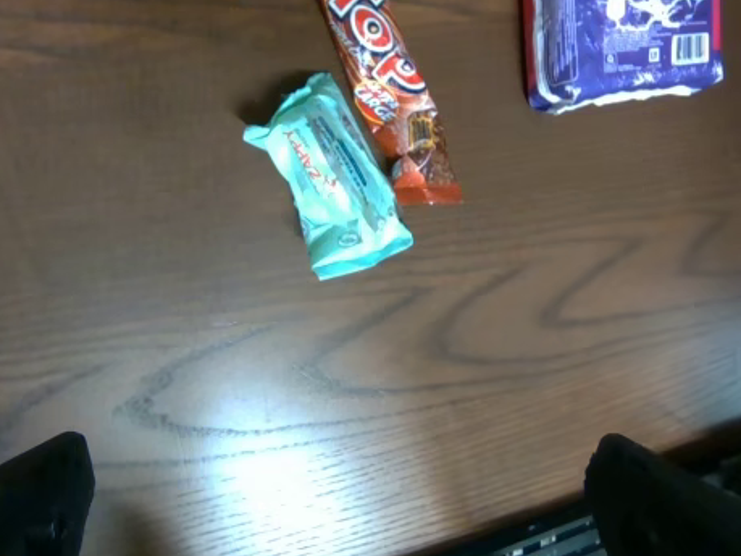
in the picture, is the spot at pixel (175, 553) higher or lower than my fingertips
The spot at pixel (175, 553) is lower in the picture.
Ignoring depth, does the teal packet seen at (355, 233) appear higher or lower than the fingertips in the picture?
The teal packet seen at (355, 233) is higher in the picture.
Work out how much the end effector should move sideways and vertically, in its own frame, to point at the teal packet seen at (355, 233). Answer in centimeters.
Shift 1.2 cm to the right and 4.3 cm down.
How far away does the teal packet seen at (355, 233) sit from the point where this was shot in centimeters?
Roughly 31.5 cm.
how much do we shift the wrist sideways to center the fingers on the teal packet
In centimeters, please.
About 1.2 cm to the right.
